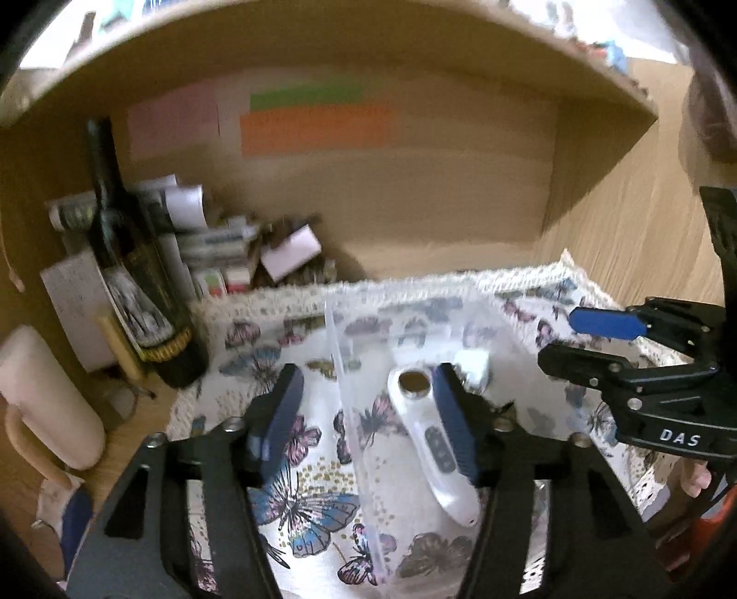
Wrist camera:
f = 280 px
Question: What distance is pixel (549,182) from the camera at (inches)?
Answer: 16.8 in.

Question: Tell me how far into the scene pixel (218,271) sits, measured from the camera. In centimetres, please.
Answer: 28.1 cm.

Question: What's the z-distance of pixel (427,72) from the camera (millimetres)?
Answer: 297 mm.

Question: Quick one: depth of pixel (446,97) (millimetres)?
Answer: 324 mm.

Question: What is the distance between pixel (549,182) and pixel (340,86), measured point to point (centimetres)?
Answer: 40.8 cm.

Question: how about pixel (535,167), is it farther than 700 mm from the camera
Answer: No.

